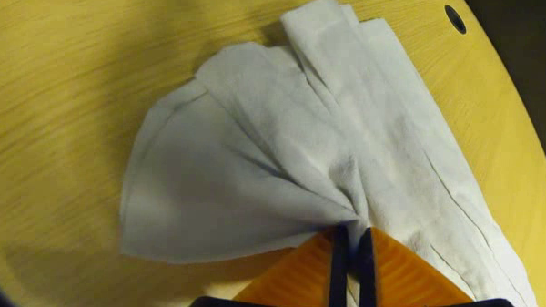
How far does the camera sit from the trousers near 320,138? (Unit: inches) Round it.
6

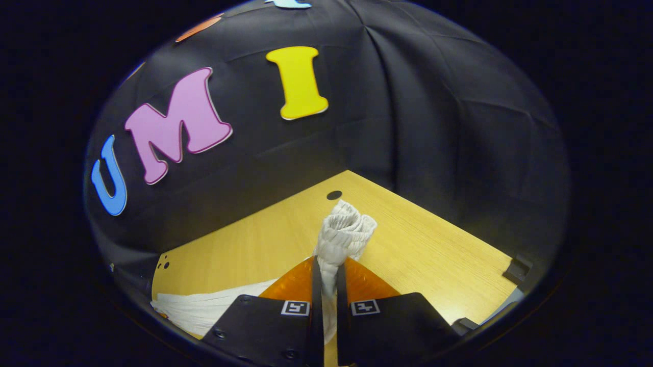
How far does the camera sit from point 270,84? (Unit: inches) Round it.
15

